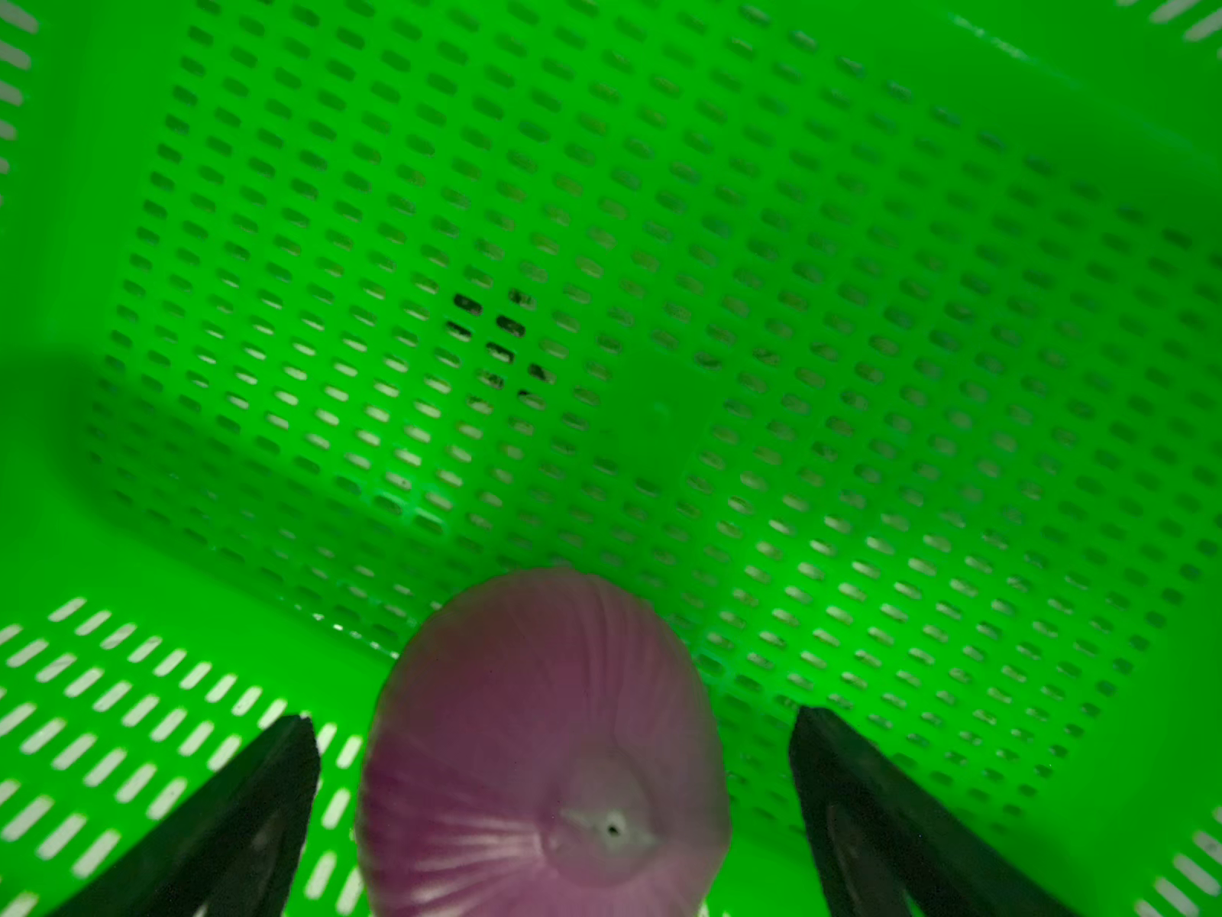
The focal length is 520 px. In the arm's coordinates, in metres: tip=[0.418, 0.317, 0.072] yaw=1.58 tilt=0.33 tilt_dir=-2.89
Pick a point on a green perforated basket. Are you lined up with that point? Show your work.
Green perforated basket: at (793, 310)
Spot straight below the gripper: (557, 609)
Offset right in the picture ≈ 0.059 m
Offset up in the picture ≈ 0.075 m
Picture right, in the arm's axes = (cos(yaw), sin(yaw)) = (cos(1.58), sin(1.58)) = (-0.009, 1.000)
Picture up, in the arm's axes = (-sin(yaw), cos(yaw)) = (-1.000, -0.009)
Move = offset right × picture right + offset up × picture up = 0.059 × (-0.009, 1.000) + 0.075 × (-1.000, -0.009) = (-0.076, 0.058) m
Goal = tip + move = (0.418, 0.317) + (-0.076, 0.058) = (0.342, 0.375) m
Length of the move = √((-0.076)² + 0.058²) = 0.096 m
Lined up (within 0.02 m)? 0.096 ≥ 0.02, so no
